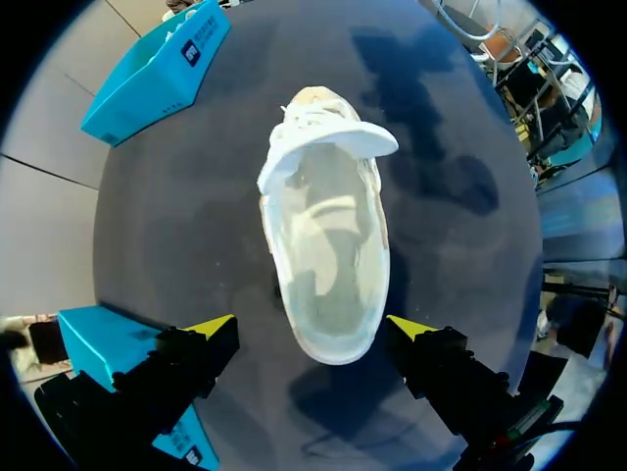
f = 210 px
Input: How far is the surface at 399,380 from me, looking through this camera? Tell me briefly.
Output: In camera coordinates, the surface at 399,380 has a depth of 212 mm.
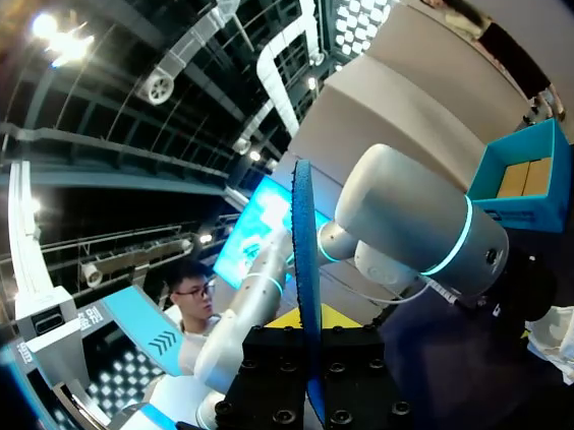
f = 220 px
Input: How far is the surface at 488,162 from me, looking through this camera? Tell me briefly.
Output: In camera coordinates, the surface at 488,162 has a depth of 513 mm.
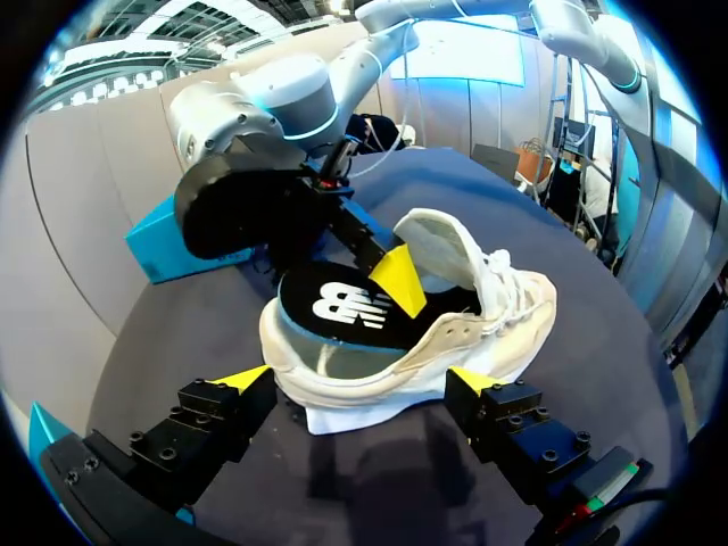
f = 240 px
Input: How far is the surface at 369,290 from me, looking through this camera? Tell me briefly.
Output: In camera coordinates, the surface at 369,290 has a depth of 160 mm.
